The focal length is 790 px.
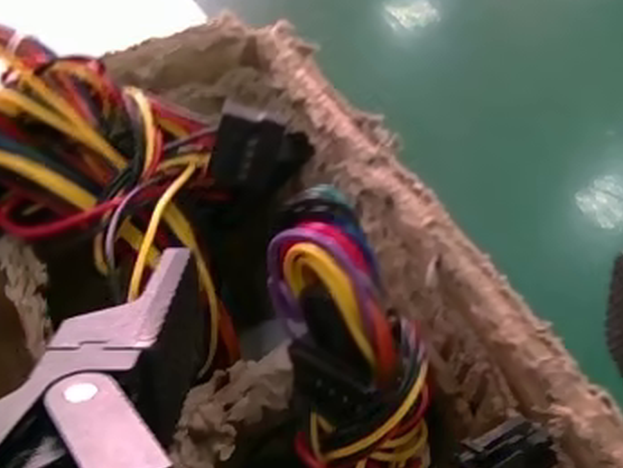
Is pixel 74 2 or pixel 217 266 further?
pixel 74 2

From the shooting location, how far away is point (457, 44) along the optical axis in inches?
68.36

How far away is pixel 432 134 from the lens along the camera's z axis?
156.1 cm

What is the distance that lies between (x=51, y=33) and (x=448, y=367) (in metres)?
0.559

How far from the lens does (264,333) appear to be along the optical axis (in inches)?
9.58

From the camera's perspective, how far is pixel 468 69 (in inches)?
66.35

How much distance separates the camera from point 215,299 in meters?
0.229

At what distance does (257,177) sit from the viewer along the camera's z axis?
8.38 inches

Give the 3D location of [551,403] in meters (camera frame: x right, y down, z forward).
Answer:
(0.052, 0.037, 0.168)

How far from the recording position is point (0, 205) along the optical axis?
8.19 inches

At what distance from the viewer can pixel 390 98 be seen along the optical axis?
1.623 metres

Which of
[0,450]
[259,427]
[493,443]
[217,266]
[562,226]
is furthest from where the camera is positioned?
[562,226]

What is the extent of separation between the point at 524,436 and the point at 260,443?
0.070 m

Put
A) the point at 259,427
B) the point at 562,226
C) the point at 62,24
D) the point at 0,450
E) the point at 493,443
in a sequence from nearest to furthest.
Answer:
the point at 0,450
the point at 493,443
the point at 259,427
the point at 62,24
the point at 562,226

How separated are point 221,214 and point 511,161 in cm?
136.3

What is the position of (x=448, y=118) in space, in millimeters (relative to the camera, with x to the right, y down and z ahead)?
(281, -234, 1591)

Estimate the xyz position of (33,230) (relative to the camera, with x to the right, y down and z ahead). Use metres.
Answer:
(-0.066, -0.001, 0.193)

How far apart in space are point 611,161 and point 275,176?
1430mm

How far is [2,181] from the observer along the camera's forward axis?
0.206 m

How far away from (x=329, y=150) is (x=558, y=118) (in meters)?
1.475

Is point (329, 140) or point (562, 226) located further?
point (562, 226)

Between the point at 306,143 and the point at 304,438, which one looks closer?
the point at 304,438

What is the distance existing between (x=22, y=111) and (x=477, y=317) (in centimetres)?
12.2
